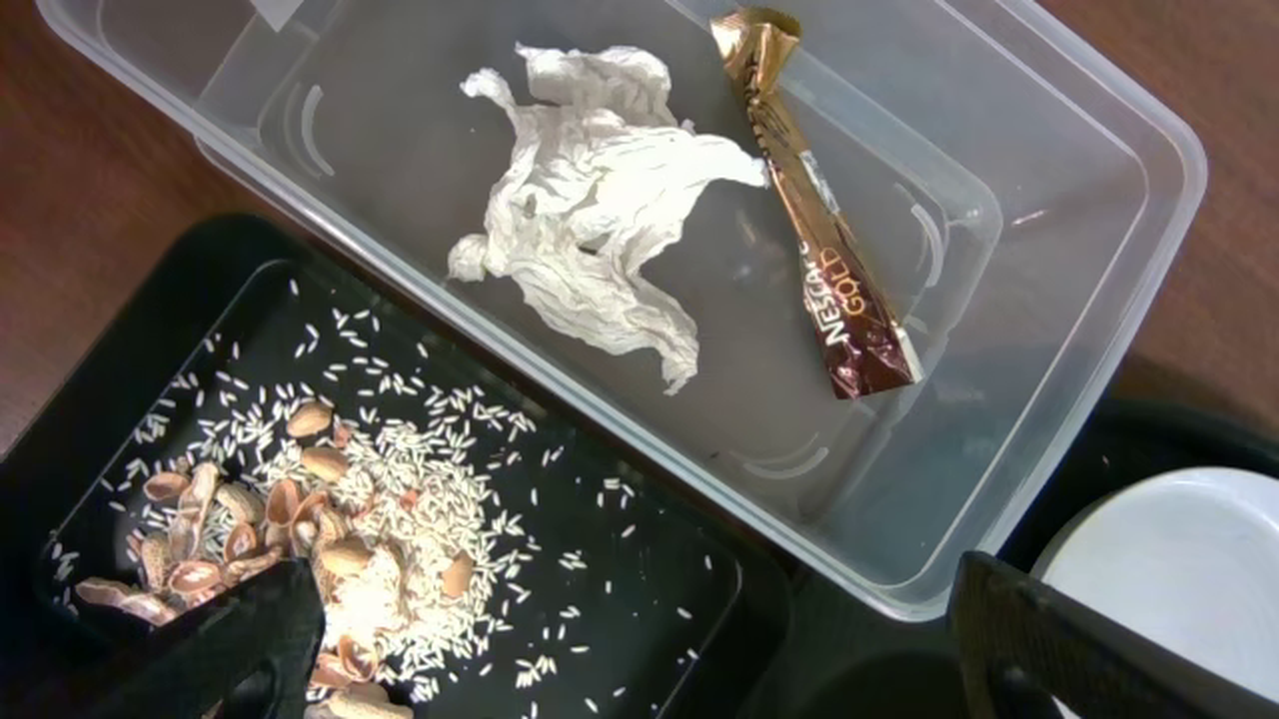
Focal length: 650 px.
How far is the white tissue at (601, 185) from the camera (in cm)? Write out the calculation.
Physical size ≈ 11.3 cm
Edges: (535, 309), (665, 68)
Size in the image = √((665 − 535)² + (309 − 68)²) = 274 px
Depth = focal length × physical size ÷ size in the image = 650 × 11.3 ÷ 274 = 26.8 cm
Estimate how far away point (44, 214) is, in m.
0.264
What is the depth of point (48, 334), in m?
0.261
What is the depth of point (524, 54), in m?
0.266
